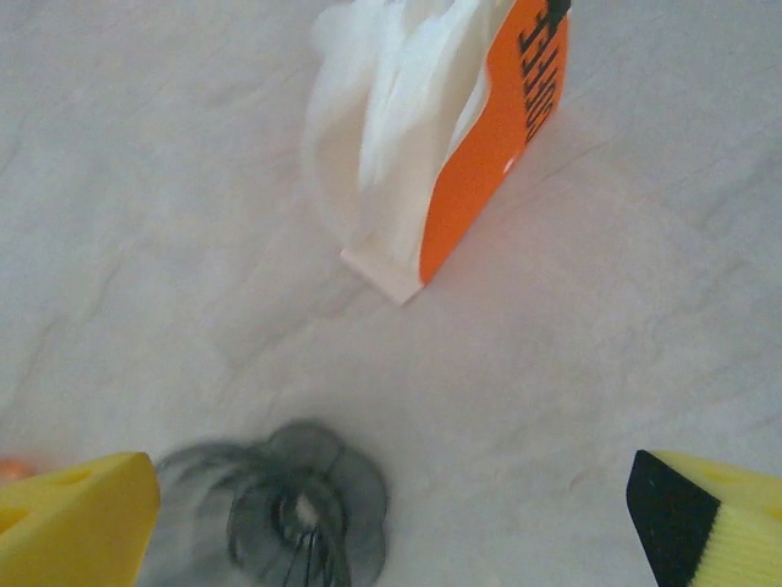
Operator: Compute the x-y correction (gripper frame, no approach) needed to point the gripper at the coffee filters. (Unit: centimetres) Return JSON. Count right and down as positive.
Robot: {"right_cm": 0.4, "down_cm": -4.9}
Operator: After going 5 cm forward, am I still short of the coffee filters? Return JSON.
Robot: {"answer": true}
